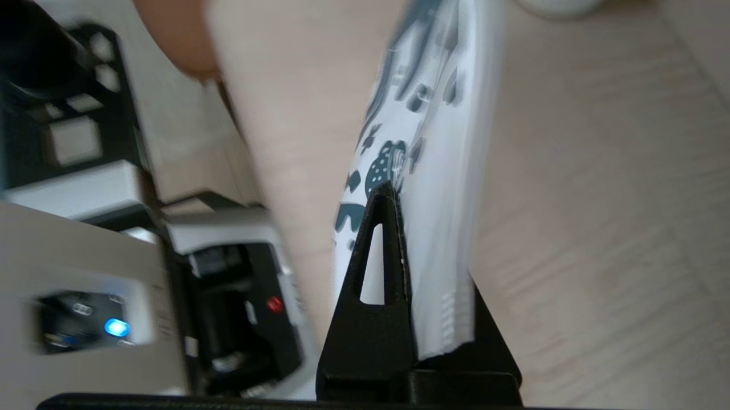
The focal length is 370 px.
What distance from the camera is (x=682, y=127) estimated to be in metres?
0.27

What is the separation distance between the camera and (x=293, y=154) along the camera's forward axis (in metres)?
0.28

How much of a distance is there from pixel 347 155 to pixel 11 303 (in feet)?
0.79

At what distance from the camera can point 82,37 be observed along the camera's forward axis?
19.17 inches

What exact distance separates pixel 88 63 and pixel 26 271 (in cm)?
35.2

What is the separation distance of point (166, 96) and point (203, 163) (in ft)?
1.05

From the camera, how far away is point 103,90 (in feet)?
1.60

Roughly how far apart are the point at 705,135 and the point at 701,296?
120mm

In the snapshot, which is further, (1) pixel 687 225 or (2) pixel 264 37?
(2) pixel 264 37

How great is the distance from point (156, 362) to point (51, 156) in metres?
0.30

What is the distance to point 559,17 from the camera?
0.981 feet

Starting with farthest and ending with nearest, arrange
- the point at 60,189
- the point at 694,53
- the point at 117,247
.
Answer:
1. the point at 60,189
2. the point at 117,247
3. the point at 694,53

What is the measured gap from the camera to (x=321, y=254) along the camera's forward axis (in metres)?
0.25

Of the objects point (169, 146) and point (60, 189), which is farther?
point (169, 146)

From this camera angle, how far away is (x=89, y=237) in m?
0.32

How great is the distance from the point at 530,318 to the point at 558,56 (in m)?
0.21

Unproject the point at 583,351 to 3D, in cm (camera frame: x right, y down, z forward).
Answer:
(13.1, 8.9, 22.2)

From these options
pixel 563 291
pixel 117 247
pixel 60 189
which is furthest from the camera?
pixel 60 189

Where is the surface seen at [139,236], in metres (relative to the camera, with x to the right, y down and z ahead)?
(-0.274, 0.037, 0.435)

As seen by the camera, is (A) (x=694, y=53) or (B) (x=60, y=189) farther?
(B) (x=60, y=189)

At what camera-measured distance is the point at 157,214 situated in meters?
0.47

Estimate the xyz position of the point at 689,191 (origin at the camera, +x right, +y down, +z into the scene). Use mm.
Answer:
(222, -10, 251)

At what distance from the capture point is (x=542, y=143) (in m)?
0.27
